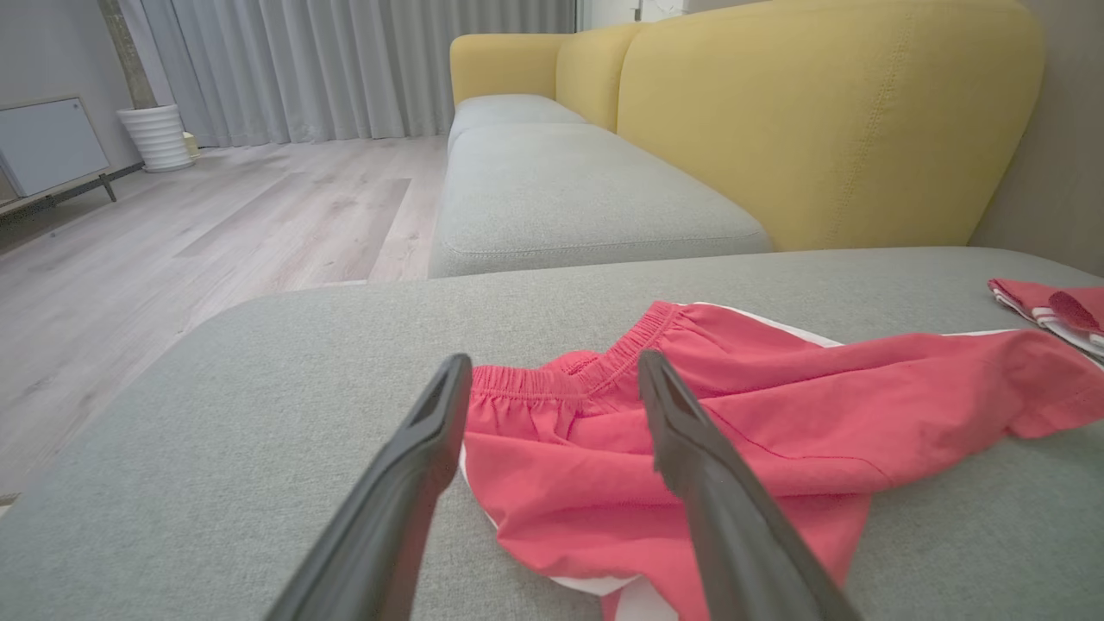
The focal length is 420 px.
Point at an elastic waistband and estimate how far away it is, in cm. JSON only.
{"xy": [496, 380], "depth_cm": 22.2}
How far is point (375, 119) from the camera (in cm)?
329.6
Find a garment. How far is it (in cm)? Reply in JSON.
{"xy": [849, 419], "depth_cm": 23.4}
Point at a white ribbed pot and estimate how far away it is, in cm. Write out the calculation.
Location: (155, 126)
Edge pixels: (135, 143), (183, 129)
Size in pixels = sqrt((183 - 135)**2 + (143 - 129)**2) = 50 px
True size ~ 28.4 cm
Depth = focal length * true size / size in pixels = 420 * 28.4 / 50 = 238.6 cm
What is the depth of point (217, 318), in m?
0.416
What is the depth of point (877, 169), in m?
0.584
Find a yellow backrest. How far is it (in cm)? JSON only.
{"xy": [837, 106], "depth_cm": 59.1}
